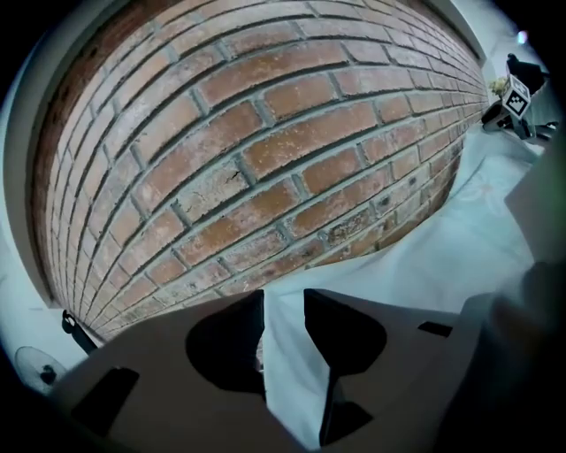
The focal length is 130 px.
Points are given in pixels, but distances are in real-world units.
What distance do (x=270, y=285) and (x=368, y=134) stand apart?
339mm

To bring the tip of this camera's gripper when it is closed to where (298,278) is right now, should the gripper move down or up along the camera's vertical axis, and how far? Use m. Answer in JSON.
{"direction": "down", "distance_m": 0.059}

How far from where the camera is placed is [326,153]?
0.179 metres

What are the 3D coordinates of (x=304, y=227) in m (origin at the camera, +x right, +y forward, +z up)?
(0.035, 0.225, -0.004)

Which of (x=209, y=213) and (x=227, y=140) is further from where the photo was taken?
(x=209, y=213)

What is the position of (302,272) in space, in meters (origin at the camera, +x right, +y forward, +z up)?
(0.040, 0.272, -0.100)

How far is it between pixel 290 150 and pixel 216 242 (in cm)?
18.1

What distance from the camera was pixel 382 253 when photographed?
0.298 m

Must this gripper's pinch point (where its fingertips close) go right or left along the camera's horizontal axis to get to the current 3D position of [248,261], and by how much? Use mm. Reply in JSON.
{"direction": "left", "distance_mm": 73}

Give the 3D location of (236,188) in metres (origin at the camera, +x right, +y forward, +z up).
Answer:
(-0.066, 0.177, 0.051)

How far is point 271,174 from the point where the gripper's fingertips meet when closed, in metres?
0.144

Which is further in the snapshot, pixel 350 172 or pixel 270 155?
pixel 350 172

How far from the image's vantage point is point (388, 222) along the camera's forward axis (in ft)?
0.873

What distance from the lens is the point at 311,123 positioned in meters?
0.157

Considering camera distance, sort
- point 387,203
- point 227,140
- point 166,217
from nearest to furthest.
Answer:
point 227,140 < point 166,217 < point 387,203

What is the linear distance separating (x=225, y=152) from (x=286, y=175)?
88 mm

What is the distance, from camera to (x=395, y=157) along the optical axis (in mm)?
201

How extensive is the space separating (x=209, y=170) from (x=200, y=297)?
0.884 feet

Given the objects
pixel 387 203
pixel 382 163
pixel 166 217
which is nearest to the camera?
pixel 166 217

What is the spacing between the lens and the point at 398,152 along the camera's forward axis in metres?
0.197

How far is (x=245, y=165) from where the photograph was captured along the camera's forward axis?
166 millimetres

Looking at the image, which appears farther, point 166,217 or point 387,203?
point 387,203

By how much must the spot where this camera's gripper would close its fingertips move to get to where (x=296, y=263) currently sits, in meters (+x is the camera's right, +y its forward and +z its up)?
(0.017, 0.146, -0.020)

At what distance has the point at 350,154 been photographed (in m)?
0.185

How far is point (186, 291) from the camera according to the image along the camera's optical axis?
0.777ft

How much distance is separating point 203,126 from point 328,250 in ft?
0.952

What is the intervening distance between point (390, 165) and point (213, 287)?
430 mm
